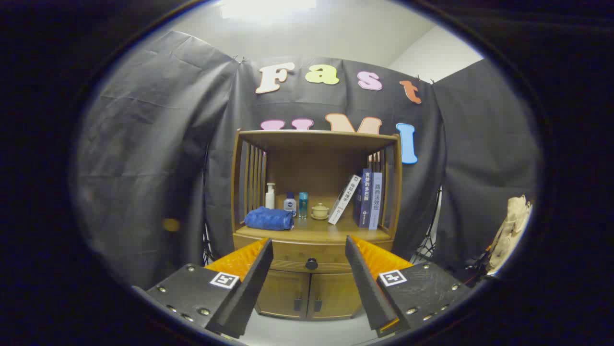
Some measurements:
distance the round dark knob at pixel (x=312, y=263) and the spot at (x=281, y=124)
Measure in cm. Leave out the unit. 82.0
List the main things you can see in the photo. There is a wooden cabinet holding a blue bundle, bottles, a small lidded bowl and books, with colourful letters on a dark curtain behind it and two gripper jaws in front.
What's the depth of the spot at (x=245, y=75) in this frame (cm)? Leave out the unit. 82.7
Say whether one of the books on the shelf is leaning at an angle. Yes, one is leaning.
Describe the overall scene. A wide, round view shows a wooden cabinet standing in front of dark hanging fabric decorated with colourful letters. Bottles, a blue bundle, a small bowl and some books sit on its open shelf. Two black and orange gripper jaws reach in from the bottom of the view.
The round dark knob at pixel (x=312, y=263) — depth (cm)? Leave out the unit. 41.1
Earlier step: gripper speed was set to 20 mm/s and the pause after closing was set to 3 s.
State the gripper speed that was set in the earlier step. The gripper speed was set to 20 mm/s.
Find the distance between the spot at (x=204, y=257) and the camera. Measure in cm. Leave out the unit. 71.5
